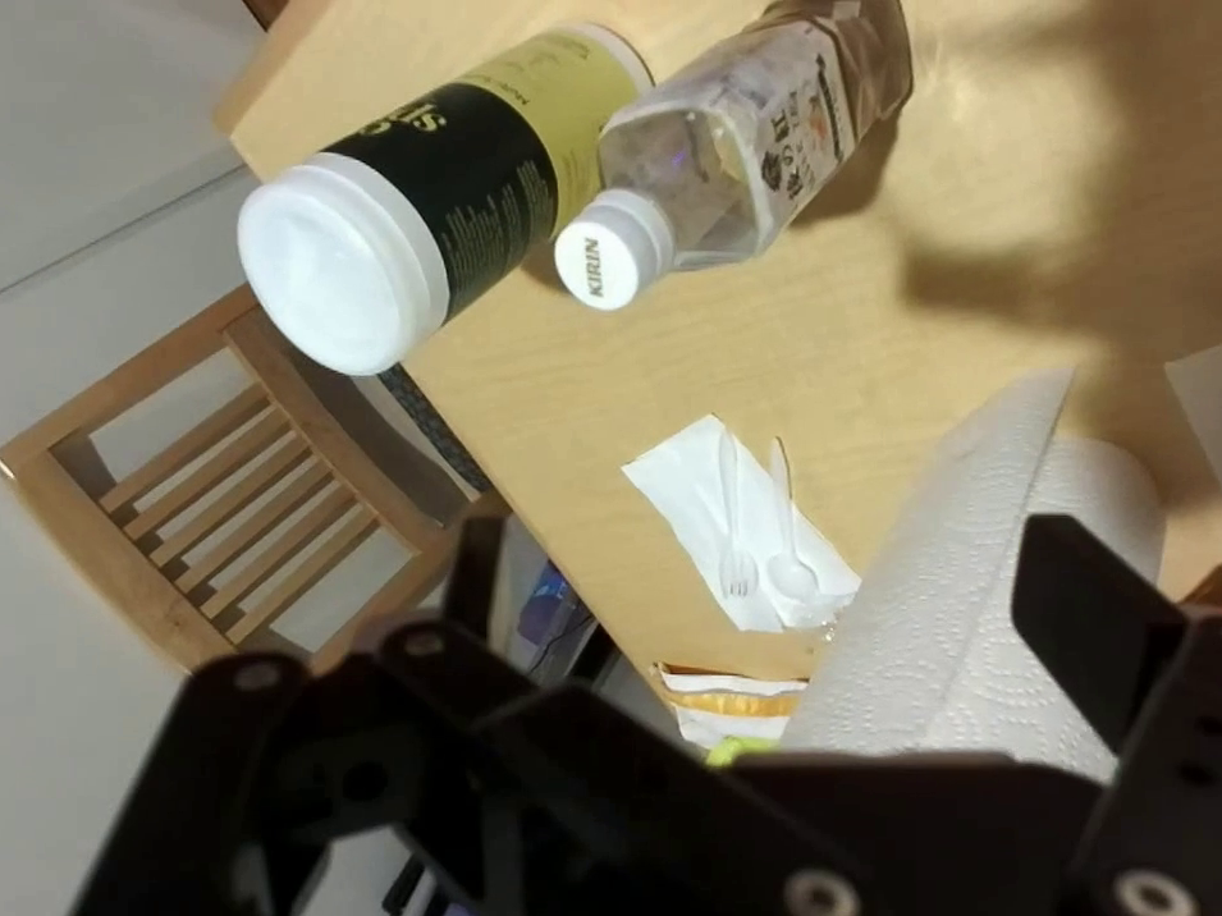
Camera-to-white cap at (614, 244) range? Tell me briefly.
Looks like 27.2 cm.

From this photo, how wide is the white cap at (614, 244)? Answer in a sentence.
I'd say 3.6 cm.

